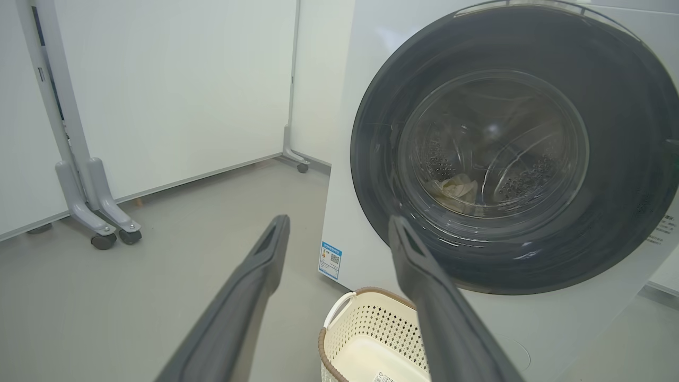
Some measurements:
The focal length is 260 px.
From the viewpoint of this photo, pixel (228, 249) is 874 mm away.
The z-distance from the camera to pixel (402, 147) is 532 mm.
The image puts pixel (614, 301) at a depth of 400 mm.
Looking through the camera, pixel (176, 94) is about 966 mm away.
